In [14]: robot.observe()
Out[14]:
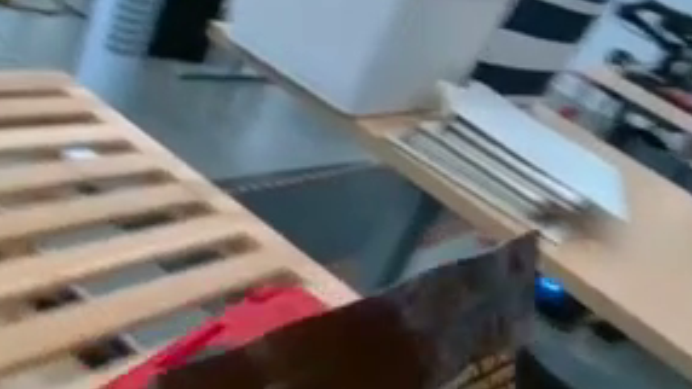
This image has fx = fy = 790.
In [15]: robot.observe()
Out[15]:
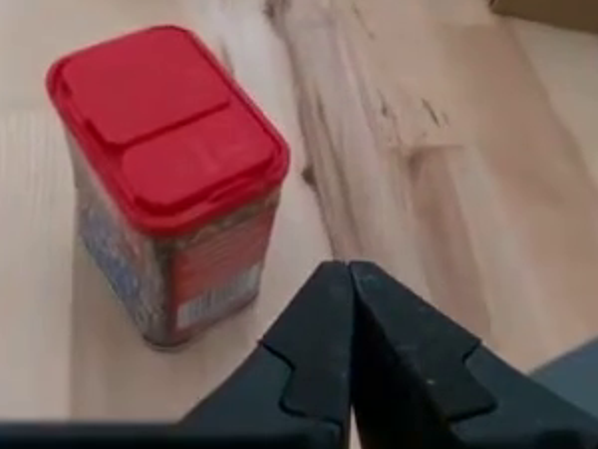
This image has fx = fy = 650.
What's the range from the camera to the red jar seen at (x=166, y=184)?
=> Approx. 160 millimeters
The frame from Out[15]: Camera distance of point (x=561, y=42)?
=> Approx. 351 millimeters
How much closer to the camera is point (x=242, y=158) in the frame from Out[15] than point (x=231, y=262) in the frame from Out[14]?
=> 141 millimeters
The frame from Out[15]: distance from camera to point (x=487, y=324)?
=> Approx. 250 millimeters
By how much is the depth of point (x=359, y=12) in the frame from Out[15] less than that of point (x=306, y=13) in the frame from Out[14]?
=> 782 millimeters
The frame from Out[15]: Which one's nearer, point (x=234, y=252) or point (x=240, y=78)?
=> Point (x=234, y=252)
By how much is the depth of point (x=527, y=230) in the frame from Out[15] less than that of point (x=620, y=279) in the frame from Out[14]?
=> 715 millimeters
